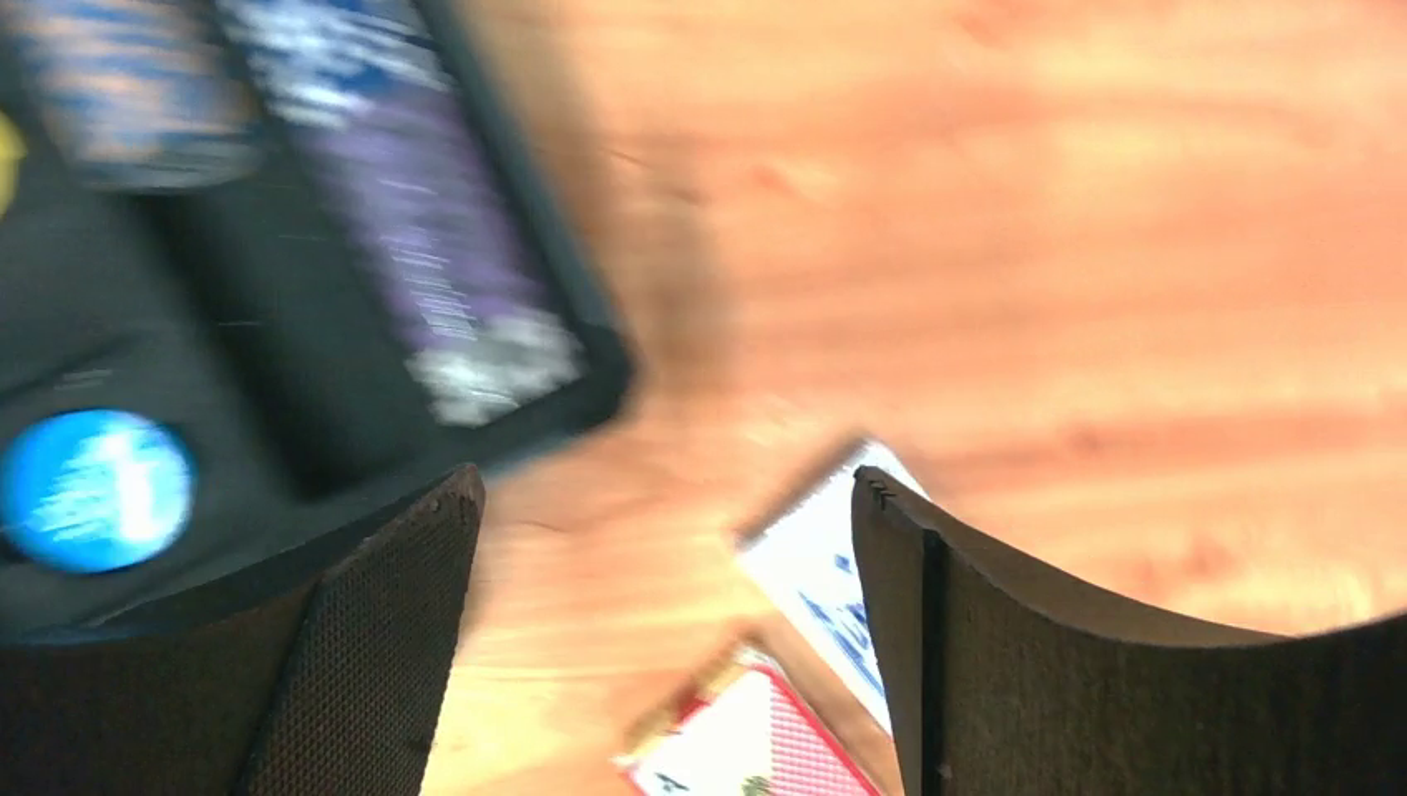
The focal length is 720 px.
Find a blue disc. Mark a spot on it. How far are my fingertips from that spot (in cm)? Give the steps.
Where the fingertips would meet: pixel (668, 488), depth ≈ 14.9 cm
Blue disc: pixel (95, 468), depth ≈ 21.0 cm
Forward = object depth − fingertip depth = 21.0 − 14.9 = 6.1 cm
Right of the fingertips ≈ -17.3 cm
Down from the fingertips ≈ 0.3 cm
Distance = √(forward² + right² + down²) = √(6.1² + (-17.3)² + 0.3²) = 18.3 cm
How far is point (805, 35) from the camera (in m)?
0.256
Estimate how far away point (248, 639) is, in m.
0.071
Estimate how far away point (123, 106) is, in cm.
18.3
